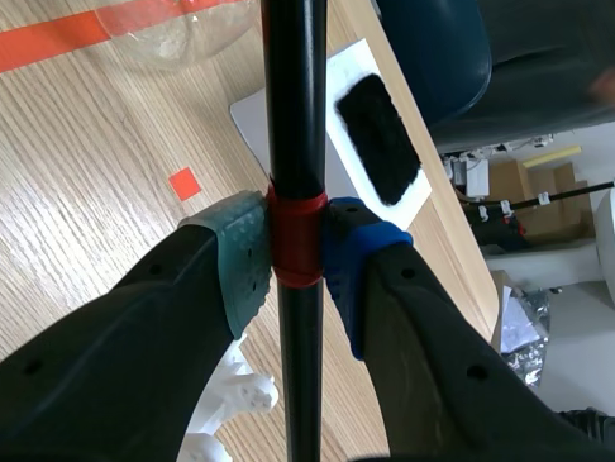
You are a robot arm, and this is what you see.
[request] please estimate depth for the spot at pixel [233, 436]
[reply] 0.35 m
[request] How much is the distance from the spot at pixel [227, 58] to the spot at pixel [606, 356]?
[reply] 2.48 m
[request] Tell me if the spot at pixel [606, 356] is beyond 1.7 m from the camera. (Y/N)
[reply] Y
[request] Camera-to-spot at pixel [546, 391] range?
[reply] 2.40 m
